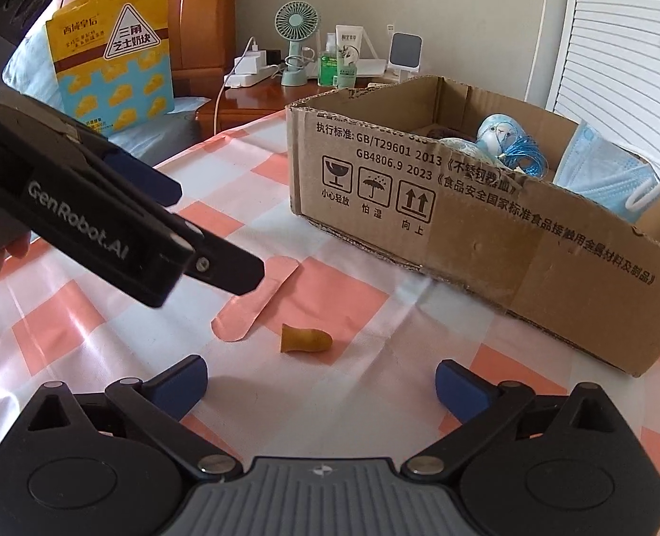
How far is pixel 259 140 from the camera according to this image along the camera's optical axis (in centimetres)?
33.5

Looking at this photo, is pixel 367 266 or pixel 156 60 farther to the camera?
pixel 156 60

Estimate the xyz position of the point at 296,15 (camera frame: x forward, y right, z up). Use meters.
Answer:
(0.649, -0.073, 0.568)

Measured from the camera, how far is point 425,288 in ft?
0.64

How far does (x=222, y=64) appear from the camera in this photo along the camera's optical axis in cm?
72.0

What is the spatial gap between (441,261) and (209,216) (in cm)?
15.9

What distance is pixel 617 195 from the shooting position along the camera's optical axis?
0.443 ft

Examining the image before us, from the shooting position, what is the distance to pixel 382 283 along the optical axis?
0.645 feet

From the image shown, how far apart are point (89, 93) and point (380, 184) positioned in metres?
0.67

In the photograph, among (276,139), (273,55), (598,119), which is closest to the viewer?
(276,139)

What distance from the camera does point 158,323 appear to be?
0.17 metres

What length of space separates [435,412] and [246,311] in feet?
0.34

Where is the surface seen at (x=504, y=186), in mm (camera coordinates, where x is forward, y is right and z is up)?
(142, 78, 37)

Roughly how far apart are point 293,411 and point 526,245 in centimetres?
12.9

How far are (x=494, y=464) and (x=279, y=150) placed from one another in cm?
31.6

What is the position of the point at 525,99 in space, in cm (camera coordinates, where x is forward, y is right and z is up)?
(80.6, 55.0, 47.9)

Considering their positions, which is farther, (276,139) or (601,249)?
(276,139)

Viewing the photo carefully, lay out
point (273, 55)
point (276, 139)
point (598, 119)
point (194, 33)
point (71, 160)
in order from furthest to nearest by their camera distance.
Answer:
point (273, 55) > point (194, 33) > point (598, 119) > point (276, 139) > point (71, 160)

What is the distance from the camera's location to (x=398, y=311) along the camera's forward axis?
7.13 inches

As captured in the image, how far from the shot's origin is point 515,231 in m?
0.15

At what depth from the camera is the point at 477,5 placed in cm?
67.8

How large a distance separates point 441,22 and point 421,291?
2.928ft

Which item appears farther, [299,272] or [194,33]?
[194,33]
